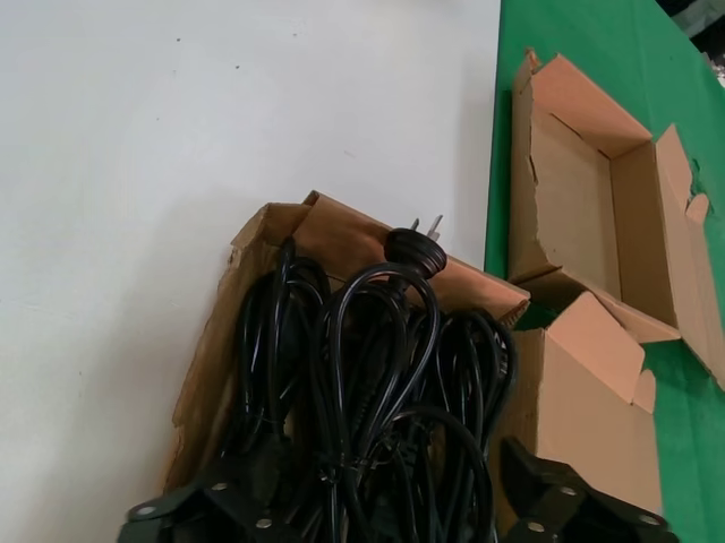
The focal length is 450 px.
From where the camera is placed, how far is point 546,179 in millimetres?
455

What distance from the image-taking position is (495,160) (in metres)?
0.426

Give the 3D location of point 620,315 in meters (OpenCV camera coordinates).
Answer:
(0.220, 0.035, 0.380)

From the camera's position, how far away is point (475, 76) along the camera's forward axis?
0.453 metres

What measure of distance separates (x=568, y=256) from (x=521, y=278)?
10.6 cm

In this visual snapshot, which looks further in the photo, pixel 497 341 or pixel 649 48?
pixel 649 48

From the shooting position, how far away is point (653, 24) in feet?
2.576

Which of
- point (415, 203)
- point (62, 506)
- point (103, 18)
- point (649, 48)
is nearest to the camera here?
point (62, 506)

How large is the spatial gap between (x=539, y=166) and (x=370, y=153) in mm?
207

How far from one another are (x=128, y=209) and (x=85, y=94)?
72mm

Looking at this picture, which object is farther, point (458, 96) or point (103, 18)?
point (458, 96)

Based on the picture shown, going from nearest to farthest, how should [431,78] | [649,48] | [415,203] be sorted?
[415,203] → [431,78] → [649,48]

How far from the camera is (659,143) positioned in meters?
0.514

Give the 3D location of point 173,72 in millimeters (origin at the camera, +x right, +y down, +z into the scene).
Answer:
(-121, -128, 278)

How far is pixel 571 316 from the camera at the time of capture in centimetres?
33.0

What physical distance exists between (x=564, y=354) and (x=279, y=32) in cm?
32.6

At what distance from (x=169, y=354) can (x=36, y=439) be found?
0.064 meters

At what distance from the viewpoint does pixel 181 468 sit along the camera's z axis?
0.203 meters

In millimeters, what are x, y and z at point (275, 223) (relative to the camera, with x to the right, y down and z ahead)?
(-50, -29, 251)

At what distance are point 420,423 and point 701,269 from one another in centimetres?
54.5

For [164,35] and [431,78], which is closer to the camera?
[164,35]

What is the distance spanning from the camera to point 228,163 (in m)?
0.281

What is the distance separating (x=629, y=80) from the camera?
0.652 meters
